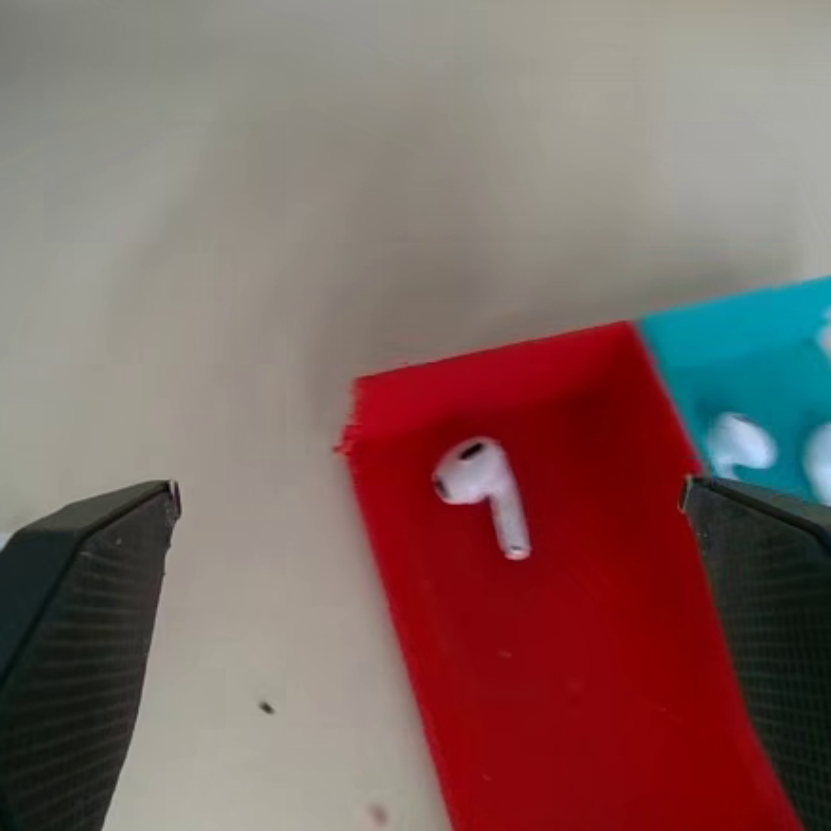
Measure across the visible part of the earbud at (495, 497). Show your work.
Actual size: about 3.4 cm
Opposite edges: (449, 451), (526, 528)
Size in pixels = sqrt((526 - 449)^2 + (528 - 451)^2) = 109 px
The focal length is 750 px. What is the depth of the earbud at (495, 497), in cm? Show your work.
Depth = focal length * actual size / size in pixels = 750 * 3.4 / 109 = 23.4 cm
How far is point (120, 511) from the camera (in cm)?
8.6
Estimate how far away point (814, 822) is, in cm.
7.3
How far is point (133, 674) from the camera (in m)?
0.09
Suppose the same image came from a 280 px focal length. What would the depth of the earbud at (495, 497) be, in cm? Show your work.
Depth = focal length * actual size / size in pixels = 280 * 3.4 / 109 = 8.7 cm
